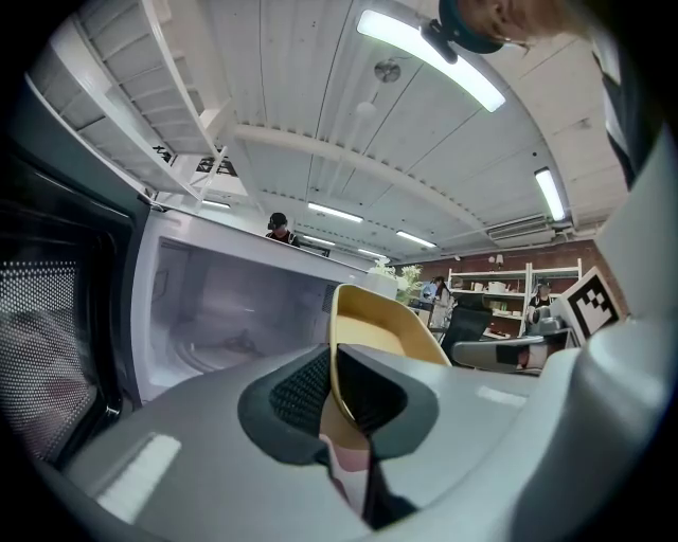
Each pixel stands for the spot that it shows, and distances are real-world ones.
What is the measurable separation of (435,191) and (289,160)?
264.8cm

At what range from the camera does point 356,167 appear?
217.5cm

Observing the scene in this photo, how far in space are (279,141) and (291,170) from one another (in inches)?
38.33

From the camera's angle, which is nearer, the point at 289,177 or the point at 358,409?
the point at 358,409

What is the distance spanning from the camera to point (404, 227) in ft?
13.450

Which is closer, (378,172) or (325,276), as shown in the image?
(325,276)

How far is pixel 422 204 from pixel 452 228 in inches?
47.98

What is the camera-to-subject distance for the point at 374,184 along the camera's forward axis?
2.720 metres

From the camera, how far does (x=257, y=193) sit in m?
3.669

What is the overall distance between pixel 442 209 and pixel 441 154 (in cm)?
112.0

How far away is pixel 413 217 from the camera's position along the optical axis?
3.472 m

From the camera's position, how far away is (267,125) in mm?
1733

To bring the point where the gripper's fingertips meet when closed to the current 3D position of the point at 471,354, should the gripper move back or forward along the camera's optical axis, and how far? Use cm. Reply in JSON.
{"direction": "forward", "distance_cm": 2.1}

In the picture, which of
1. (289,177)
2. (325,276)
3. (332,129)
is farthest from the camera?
(289,177)

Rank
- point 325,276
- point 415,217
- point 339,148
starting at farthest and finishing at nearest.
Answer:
point 415,217 → point 339,148 → point 325,276

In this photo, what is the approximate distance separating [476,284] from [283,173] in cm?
489.3

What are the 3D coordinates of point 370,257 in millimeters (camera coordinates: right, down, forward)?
(1119, -335, 5022)

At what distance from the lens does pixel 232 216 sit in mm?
4031

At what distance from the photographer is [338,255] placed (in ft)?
15.876

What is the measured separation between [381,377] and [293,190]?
406.3cm

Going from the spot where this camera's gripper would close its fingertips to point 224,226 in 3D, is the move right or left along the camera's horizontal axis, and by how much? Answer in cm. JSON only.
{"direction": "left", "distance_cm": 13.2}

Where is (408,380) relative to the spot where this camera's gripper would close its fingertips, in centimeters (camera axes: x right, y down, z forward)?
(2.4, -0.3, -5.1)

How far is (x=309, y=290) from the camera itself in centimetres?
35.6

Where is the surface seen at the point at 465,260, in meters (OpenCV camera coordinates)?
(3.451, -0.192, 3.547)

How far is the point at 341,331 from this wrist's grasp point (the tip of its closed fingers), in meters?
0.053

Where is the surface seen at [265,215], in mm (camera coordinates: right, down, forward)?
(-2001, -1518, 4251)

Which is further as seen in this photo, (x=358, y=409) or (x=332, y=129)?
(x=332, y=129)
